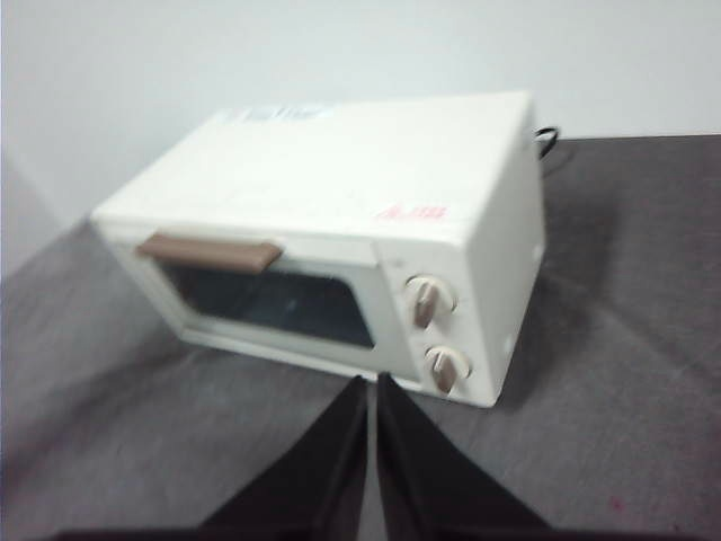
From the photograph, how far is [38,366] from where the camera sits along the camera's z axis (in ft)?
2.10

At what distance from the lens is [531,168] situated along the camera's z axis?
1.431 ft

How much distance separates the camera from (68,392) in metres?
0.59

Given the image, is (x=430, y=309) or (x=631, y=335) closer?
(x=430, y=309)

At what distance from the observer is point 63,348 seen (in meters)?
0.66

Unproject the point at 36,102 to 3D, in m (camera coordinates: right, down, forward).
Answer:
(-0.716, -0.360, 1.095)

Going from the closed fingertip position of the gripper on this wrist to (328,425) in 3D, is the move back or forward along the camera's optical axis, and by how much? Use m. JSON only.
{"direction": "back", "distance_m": 0.029}

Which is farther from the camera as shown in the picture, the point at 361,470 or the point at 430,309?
the point at 430,309

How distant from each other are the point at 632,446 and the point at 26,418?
619mm

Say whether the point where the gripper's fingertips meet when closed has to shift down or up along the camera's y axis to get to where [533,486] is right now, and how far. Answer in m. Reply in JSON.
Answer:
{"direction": "down", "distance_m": 0.135}

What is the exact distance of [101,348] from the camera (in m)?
0.64

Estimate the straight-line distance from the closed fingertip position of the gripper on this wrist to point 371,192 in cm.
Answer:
26.5

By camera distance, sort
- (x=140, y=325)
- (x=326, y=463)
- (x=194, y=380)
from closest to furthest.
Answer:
1. (x=326, y=463)
2. (x=194, y=380)
3. (x=140, y=325)

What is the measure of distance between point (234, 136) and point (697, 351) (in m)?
0.47

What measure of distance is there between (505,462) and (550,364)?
10.5 cm

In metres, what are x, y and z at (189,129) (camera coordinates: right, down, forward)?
(-0.348, -0.271, 0.987)

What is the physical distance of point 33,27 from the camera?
3.119ft

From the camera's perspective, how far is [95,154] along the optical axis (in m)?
1.15

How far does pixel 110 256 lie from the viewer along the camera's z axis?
32.02 inches

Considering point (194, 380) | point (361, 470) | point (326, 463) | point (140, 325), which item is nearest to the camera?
point (326, 463)

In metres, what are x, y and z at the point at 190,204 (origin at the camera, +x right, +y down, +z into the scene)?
(-0.151, -0.055, 0.430)

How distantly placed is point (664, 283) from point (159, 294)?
1.684 feet

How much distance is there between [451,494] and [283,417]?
44.3 cm

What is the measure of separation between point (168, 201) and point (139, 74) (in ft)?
2.05

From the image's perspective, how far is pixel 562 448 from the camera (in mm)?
402

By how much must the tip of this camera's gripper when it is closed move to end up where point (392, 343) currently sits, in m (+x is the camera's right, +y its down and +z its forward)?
(0.018, 0.031, 0.294)

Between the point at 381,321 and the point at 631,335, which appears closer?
the point at 381,321
